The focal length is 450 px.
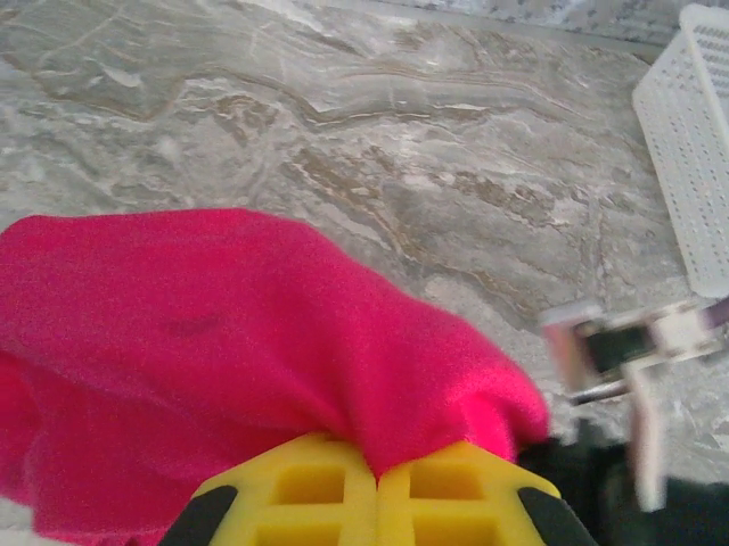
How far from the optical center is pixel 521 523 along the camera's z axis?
5.5 centimetres

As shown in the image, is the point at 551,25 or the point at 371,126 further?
the point at 551,25

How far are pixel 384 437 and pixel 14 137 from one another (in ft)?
1.201

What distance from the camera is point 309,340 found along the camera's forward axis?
97 millimetres

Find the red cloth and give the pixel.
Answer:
[229,341]

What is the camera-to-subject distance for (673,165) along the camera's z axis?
513 mm

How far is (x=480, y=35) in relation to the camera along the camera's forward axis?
1.675ft

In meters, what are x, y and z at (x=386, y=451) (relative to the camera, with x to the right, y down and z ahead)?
(0.003, 0.029, 0.072)

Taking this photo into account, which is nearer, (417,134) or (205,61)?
(205,61)

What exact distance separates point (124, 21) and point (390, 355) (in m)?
0.412

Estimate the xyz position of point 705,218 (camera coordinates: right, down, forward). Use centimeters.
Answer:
(36.1, -5.9, 47.5)

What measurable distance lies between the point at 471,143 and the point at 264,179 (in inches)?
8.55

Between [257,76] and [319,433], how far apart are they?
15.09 inches

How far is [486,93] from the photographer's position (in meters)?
0.486

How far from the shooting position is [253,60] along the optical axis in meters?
0.396

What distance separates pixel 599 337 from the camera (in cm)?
16.9

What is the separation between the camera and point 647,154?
55.4 centimetres

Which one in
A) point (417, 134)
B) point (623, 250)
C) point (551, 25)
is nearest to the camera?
point (417, 134)
